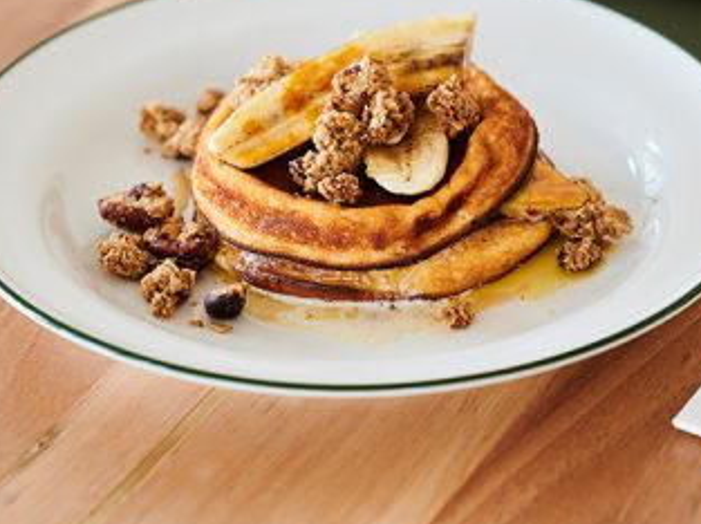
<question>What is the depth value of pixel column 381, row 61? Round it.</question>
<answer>The camera depth at pixel column 381, row 61 is 37 inches.</answer>
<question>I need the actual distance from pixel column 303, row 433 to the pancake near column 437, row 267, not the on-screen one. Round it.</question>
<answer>The distance of pixel column 303, row 433 from the pancake near column 437, row 267 is about 3 inches.</answer>
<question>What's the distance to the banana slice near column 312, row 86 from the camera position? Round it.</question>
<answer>The banana slice near column 312, row 86 has a depth from the camera of 37 inches.</answer>
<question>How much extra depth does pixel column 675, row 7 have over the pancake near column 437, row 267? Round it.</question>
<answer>Pixel column 675, row 7 is more remote from the camera than the pancake near column 437, row 267 by 23 inches.</answer>
